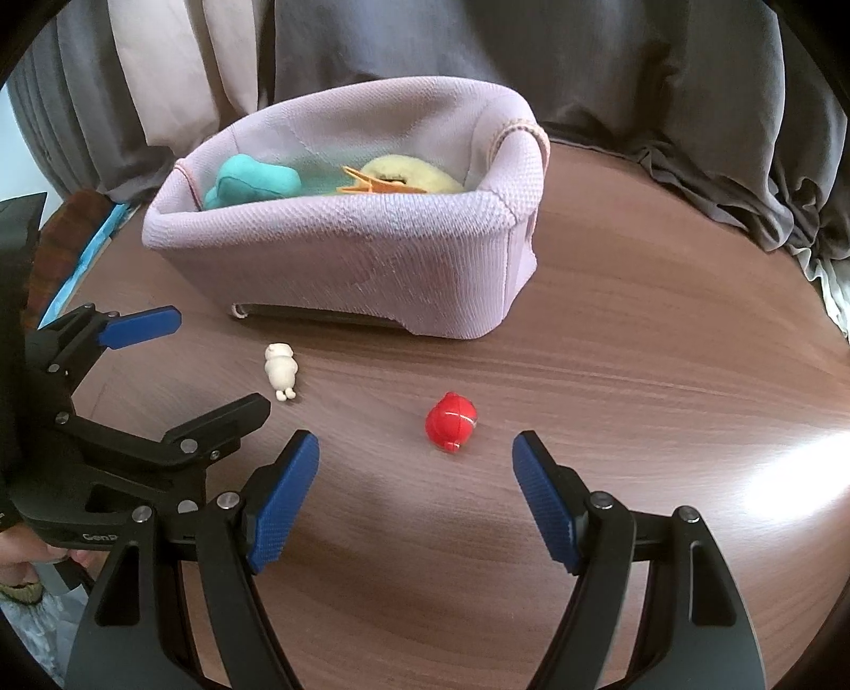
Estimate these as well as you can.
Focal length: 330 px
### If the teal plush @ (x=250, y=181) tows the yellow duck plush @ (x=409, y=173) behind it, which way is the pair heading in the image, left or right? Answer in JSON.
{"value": "left"}

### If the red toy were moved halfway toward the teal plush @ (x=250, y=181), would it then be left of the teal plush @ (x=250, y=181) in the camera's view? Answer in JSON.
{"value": "no"}

